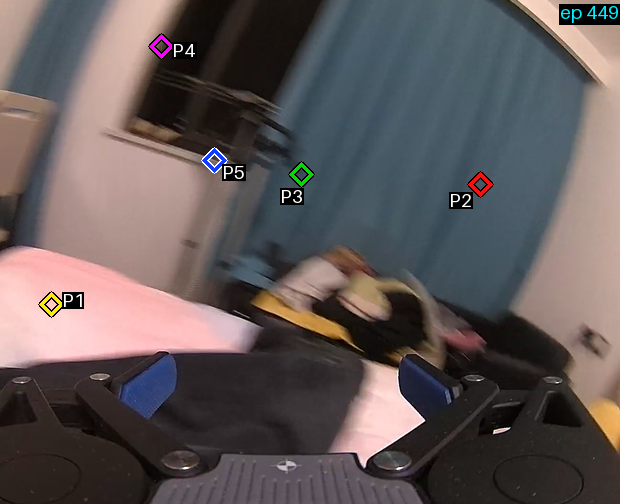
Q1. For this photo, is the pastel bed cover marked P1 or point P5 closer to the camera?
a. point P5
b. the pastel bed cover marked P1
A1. b.

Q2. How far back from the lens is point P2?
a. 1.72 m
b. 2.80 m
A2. a.

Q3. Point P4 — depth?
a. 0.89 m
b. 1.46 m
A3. b.

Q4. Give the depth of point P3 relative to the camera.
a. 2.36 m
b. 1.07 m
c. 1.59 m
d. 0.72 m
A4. c.

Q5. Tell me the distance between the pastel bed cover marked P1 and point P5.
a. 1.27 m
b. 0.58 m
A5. a.

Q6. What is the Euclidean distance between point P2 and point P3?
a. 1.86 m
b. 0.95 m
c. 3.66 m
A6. b.

